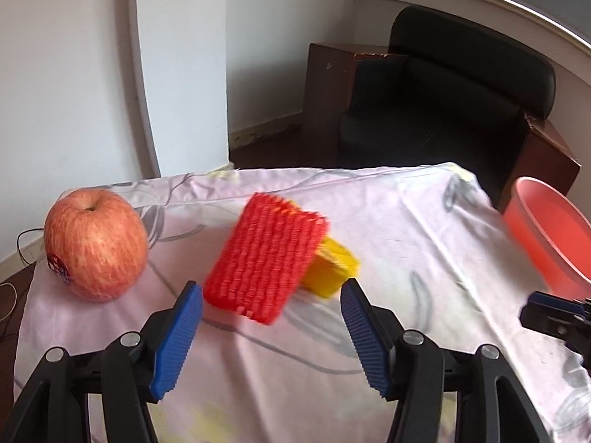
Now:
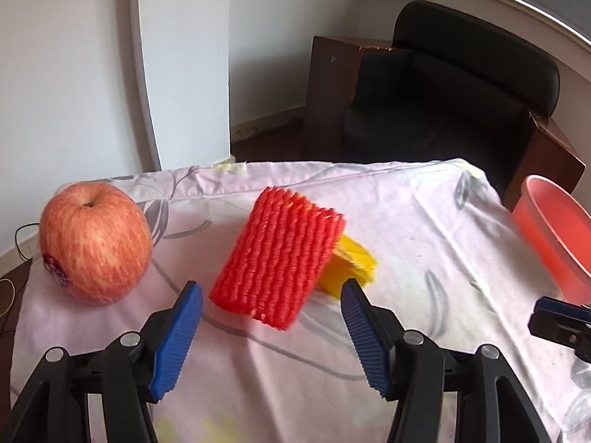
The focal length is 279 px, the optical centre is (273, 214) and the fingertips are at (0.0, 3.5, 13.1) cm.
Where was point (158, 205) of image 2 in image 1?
[155, 211]
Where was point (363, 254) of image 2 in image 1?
[346, 255]
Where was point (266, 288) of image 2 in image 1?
[252, 285]
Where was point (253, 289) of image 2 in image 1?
[240, 286]
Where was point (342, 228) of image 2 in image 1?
[325, 230]
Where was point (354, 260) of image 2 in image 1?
[337, 260]
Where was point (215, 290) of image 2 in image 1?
[206, 288]
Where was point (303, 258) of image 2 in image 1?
[287, 258]
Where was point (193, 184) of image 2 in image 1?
[188, 190]
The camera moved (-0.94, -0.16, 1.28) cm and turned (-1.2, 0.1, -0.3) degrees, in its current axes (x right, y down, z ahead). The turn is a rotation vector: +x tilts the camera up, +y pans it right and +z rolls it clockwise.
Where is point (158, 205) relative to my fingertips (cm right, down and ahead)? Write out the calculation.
In image 1: (155, 211)
Lens distortion: small
Corrected for the turn = (155, 211) rotated by (1.2, -0.1, 0.3) degrees = (154, 205)
Disparity in x = 154 - 158 = -4 px, too small to triangulate
Estimated depth ≈ 22.3 cm
Right of the camera ≈ -9.8 cm
Down from the camera ≈ -0.8 cm
From the fingertips = (right, down, depth) - fingertips = (-9.8, -0.8, 22.3) - (0.0, 3.5, 13.1) = (-9.8, -4.3, 9.2) cm
Would closing now pinch that exact spot? no
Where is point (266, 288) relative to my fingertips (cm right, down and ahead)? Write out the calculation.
In image 1: (252, 285)
Lens distortion: small
Corrected for the turn = (252, 285) rotated by (1.2, -0.1, 0.3) degrees = (251, 279)
Disparity in x = 251 - 266 = -15 px
Pixels from centre = 251 - 273 = -22 px
Depth = (focal length × move right - pixels from centre × move ahead) / disparity = (279 × (-0.94) - (-22) × 1.28) / (-15) = (-262.26 - (-28.16)) / (-15) = -234.1 / (-15) = 15.6 cm
Right of the camera = (x - centre x) × depth / focal length = (266 - 273) × 15.6 / 279 = -0.4 cm
Down from the camera = (y - centre y) × depth / focal length = (288 - 214) × 15.6 / 279 = 4.1 cm
From the fingertips = (right, down, depth) - fingertips = (-0.4, 4.1, 15.6) - (0.0, 3.5, 13.1) = (-0.4, 0.6, 2.5) cm
Would closing now pinch that exact spot? no
